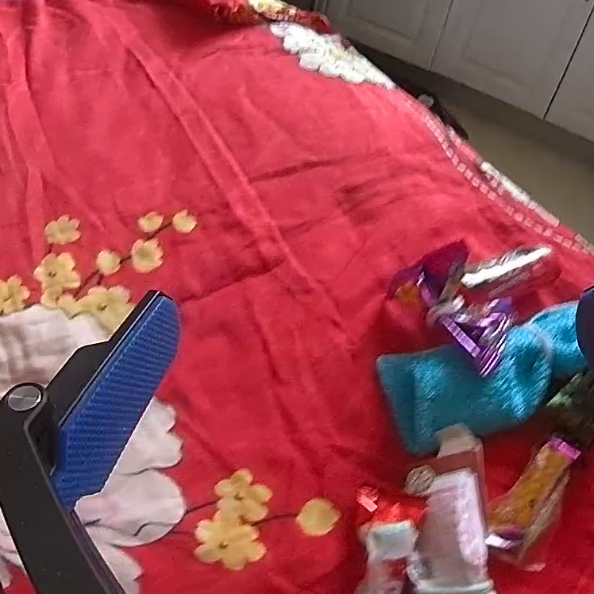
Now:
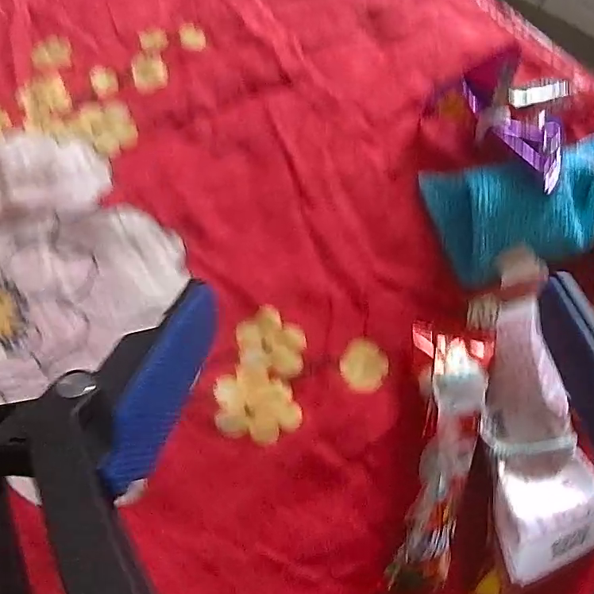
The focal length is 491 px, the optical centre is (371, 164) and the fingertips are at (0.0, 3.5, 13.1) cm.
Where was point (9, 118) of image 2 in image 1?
[27, 290]
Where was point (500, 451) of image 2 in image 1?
[424, 589]
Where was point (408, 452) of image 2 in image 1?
[346, 586]
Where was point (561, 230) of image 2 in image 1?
[499, 404]
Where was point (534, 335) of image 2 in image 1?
[459, 501]
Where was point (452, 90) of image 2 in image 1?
[410, 278]
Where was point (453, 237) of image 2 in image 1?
[401, 413]
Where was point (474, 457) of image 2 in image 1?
[401, 592]
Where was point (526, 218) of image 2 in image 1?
[465, 397]
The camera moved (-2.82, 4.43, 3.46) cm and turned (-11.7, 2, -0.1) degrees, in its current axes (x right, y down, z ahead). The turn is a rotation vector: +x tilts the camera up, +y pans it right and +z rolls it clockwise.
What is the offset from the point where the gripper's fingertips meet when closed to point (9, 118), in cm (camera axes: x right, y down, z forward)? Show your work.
In image 1: (27, 290)
Lens distortion: too large to triangulate
Estimated depth ≈ 17.7 cm
Right of the camera ≈ -16.4 cm
Down from the camera ≈ -2.1 cm
Offset = (right, down, depth) - fingertips = (-16.4, -2.1, 17.7) - (0.0, 3.5, 13.1) = (-16.4, -5.6, 4.6) cm
Between the fingers? no
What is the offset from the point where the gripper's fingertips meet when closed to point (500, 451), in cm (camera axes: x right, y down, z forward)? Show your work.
In image 1: (424, 589)
Lens distortion: significant, but it mostly cancels in the depth
Corrected for the turn = (424, 589) rotated by (11.7, -2, 0.1) degrees = (400, 437)
Parallax in x = 400 - 500 = -100 px
Pixels from centre = 400 - 371 = 29 px
Depth = (focal length × move right - pixels from centre × move ahead) / parallax = (491 × (-2.82) - 29 × 3.46) / (-100) = (-1384.62 - 100.34) / (-100) = -1484.96 / (-100) = 14.8 cm
Right of the camera ≈ 4.6 cm
Down from the camera ≈ 10.2 cm
Offset = (right, down, depth) - fingertips = (4.6, 10.2, 14.8) - (0.0, 3.5, 13.1) = (4.6, 6.7, 1.7) cm
Between the fingers? no
